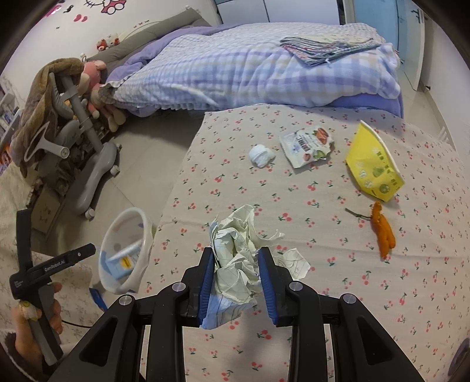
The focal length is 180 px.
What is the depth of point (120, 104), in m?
0.979
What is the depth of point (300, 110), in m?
0.341
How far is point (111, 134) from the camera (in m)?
1.289
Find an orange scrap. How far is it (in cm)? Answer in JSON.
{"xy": [385, 239], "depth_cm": 17.1}
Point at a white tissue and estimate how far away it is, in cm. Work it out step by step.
Pixel: (260, 154)
Endpoints: (253, 163), (268, 148)
Size in the image = sqrt((268 - 253)**2 + (163 - 148)**2) = 21 px
Actual size ~ 3.5 cm
Depth = focal length * actual size / size in the image = 180 * 3.5 / 21 = 30.0 cm
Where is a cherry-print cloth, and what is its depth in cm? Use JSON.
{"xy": [304, 202], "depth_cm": 24.5}
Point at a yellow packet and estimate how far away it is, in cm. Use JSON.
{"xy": [372, 166], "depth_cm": 19.8}
